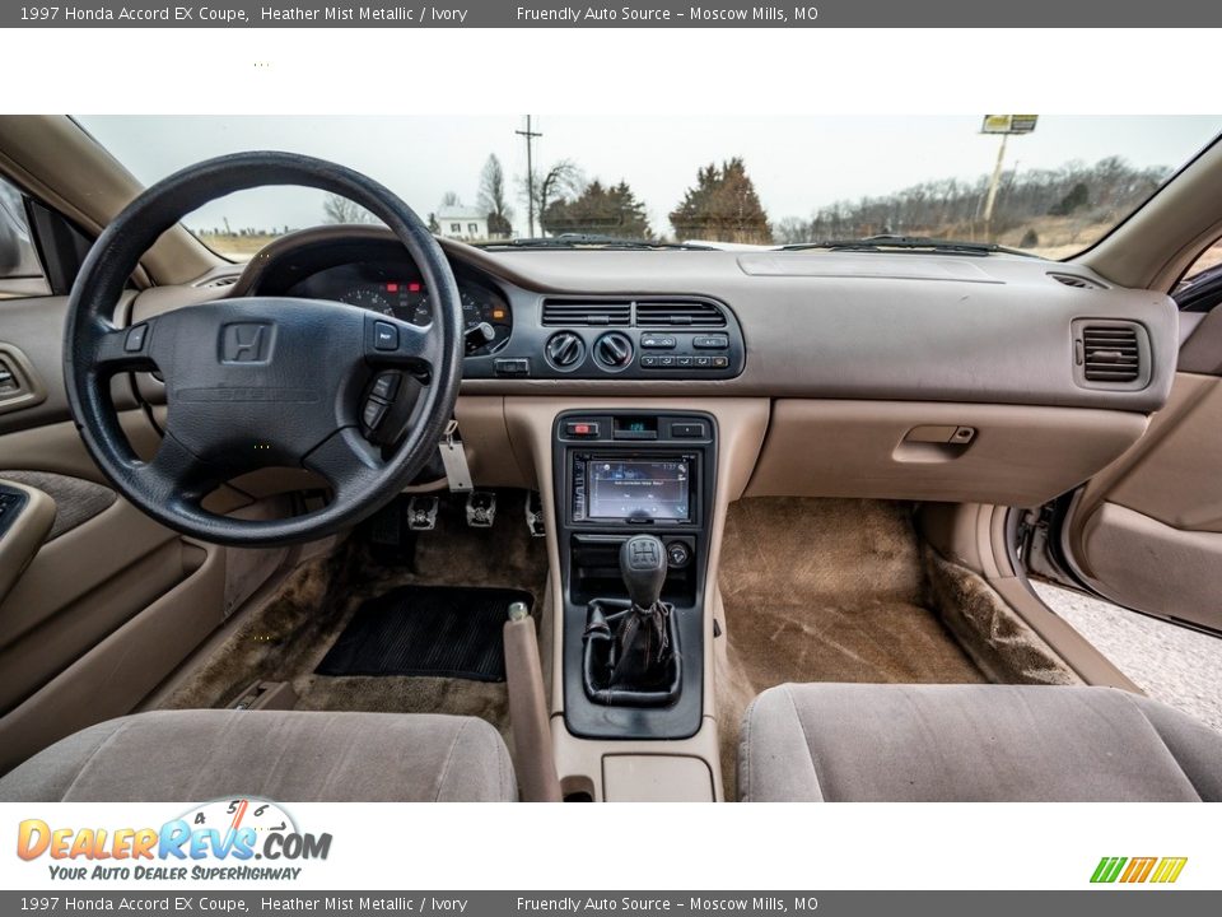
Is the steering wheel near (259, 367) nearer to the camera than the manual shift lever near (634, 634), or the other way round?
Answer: steering wheel
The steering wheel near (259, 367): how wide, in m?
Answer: 0.372
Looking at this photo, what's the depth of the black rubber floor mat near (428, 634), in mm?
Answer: 1120
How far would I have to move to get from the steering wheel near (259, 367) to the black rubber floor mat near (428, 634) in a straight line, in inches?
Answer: 24.1
